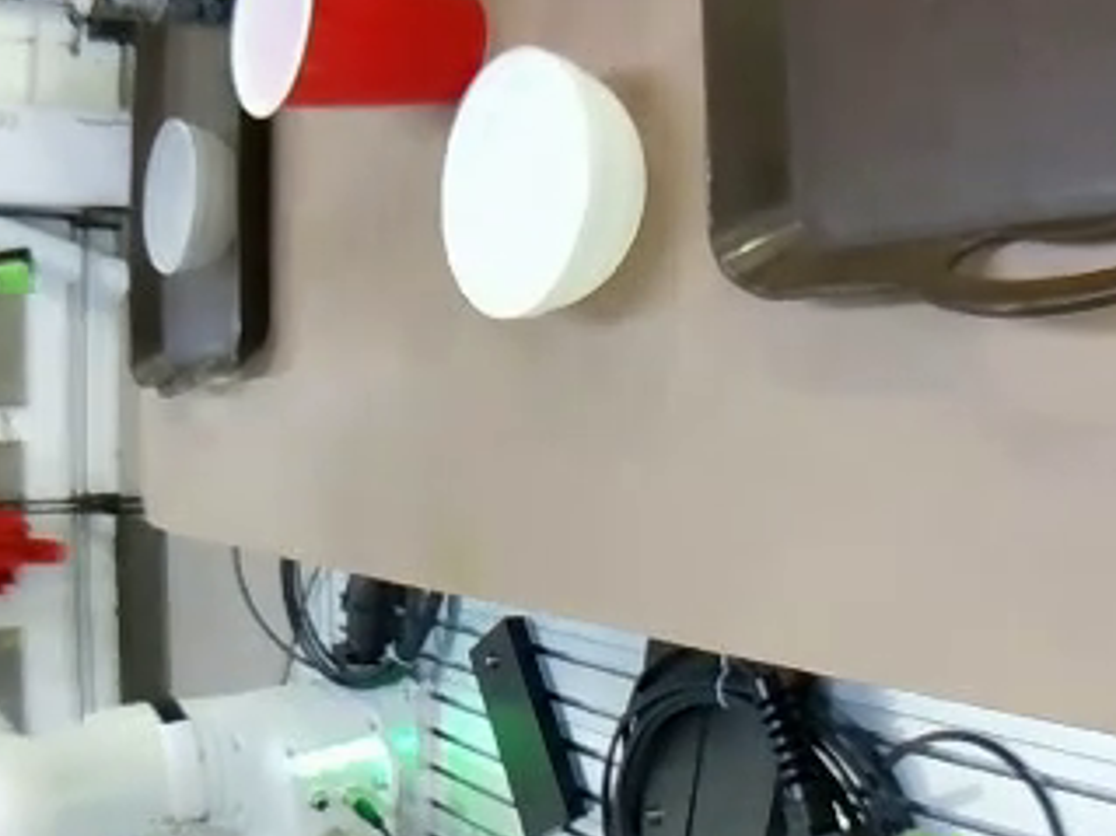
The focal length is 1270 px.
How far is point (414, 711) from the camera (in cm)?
100.2
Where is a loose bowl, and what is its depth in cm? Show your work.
Pixel: (544, 176)
Edges: (544, 50), (544, 313)
Apparent size = 313 − 50 = 263 px
Real size ≈ 10.7 cm
Distance from the camera = focal length × real size / apparent size = 1270 × 10.7 / 263 = 51.7 cm
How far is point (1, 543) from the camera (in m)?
3.90
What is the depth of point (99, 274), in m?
4.00
